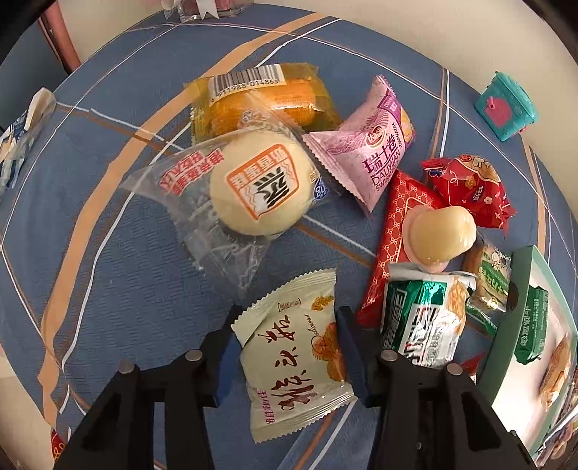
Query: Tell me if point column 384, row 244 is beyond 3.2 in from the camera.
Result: yes
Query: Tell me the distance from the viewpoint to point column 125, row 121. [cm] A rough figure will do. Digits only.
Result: 16
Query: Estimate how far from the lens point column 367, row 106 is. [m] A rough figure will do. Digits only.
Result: 0.13
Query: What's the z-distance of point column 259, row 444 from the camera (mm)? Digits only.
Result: 100
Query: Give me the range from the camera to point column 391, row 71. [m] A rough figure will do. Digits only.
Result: 0.21
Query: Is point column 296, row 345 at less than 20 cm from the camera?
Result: yes
